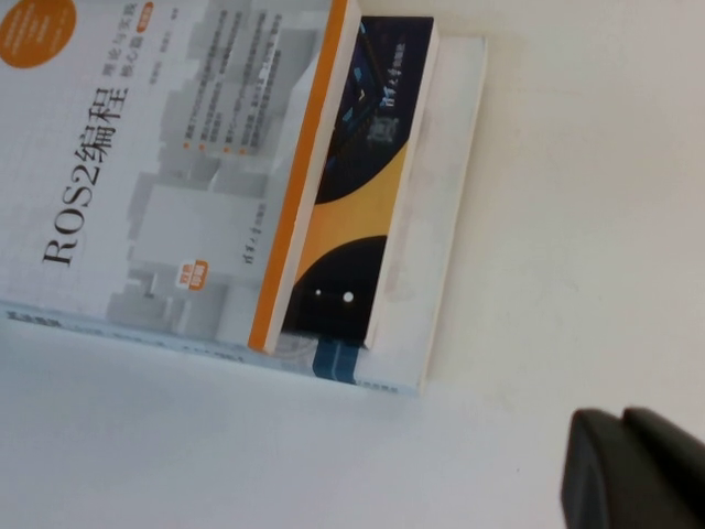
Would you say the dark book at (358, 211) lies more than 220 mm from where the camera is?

Yes

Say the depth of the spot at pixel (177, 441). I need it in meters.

0.344 m

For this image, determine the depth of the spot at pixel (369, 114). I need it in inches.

13.2 in

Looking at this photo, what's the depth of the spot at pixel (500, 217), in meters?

0.352 m

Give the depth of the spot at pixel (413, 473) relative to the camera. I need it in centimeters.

31.9 cm

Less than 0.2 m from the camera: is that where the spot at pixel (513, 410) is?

No

